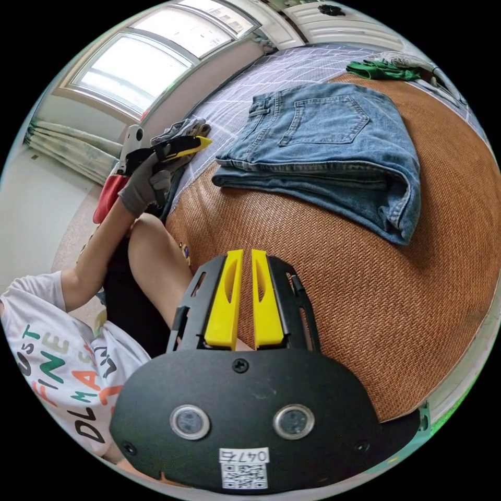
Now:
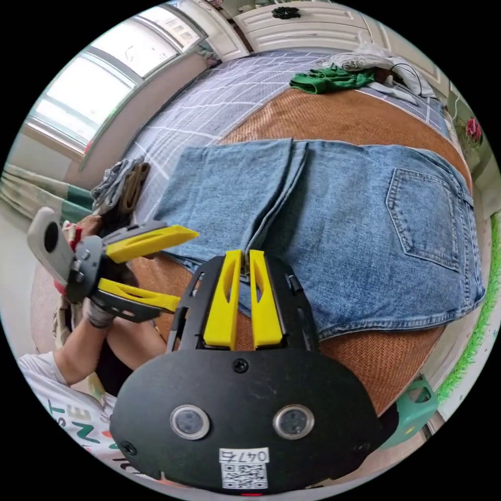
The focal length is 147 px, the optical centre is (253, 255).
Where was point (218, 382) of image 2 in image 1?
on the gripper
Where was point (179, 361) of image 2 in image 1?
on the gripper
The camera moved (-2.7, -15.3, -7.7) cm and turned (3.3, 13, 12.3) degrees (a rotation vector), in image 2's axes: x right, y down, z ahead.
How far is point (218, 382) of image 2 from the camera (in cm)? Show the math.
Same point in image 1: it moves with the camera, so can't triangulate
Depth by eye ≈ 4.0 cm
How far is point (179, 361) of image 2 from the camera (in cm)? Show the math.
Same point in image 1: it moves with the camera, so can't triangulate
Depth by eye ≈ 4.4 cm
